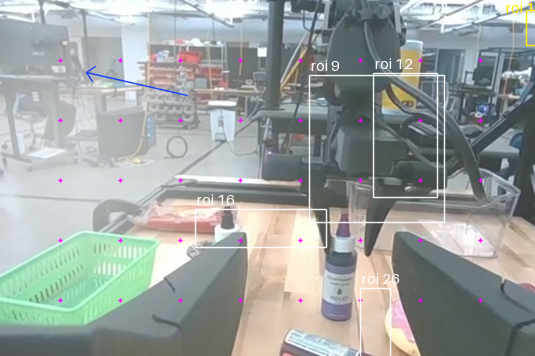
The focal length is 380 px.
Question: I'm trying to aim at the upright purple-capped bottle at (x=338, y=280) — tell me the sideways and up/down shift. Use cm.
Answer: right: 4.1, down: 18.1

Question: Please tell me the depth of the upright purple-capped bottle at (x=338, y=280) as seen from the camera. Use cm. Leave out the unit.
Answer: 39.9

